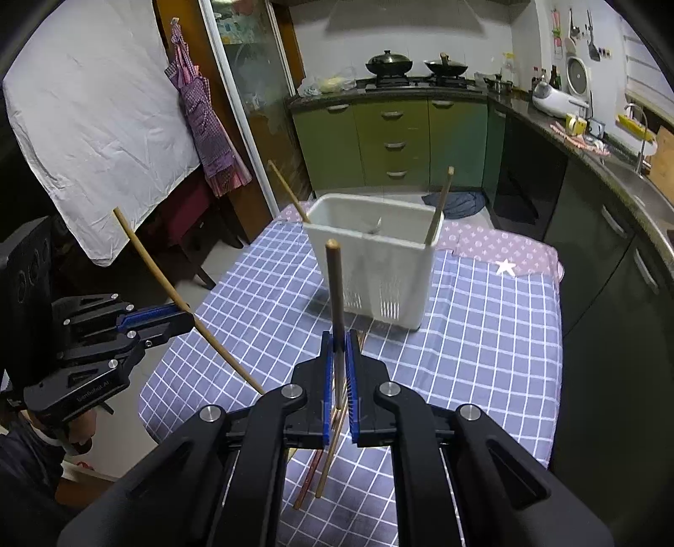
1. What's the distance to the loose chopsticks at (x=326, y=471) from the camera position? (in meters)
0.23 meters.
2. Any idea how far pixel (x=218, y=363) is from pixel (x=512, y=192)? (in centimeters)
148 centimeters.
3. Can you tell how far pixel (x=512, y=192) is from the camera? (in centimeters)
110 centimeters.
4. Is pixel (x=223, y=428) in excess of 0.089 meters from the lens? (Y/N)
N.
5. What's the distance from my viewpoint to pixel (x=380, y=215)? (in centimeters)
28 centimeters.
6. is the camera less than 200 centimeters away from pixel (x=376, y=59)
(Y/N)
Y.
